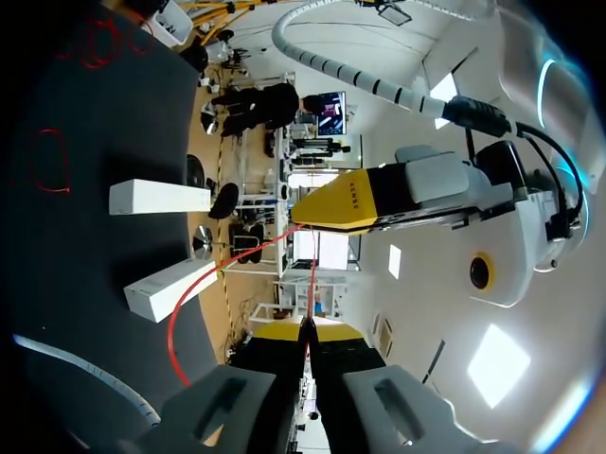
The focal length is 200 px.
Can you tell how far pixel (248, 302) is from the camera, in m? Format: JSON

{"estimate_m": 3.0}

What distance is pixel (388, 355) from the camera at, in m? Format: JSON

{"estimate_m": 3.3}

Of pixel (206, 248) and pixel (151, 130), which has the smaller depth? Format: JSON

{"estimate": "pixel (151, 130)"}

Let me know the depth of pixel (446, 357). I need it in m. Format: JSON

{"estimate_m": 1.5}

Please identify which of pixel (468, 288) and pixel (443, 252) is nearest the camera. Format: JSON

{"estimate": "pixel (468, 288)"}

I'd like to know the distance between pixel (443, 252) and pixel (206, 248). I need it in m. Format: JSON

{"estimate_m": 2.7}

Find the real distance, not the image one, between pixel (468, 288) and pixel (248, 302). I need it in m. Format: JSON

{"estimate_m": 3.1}

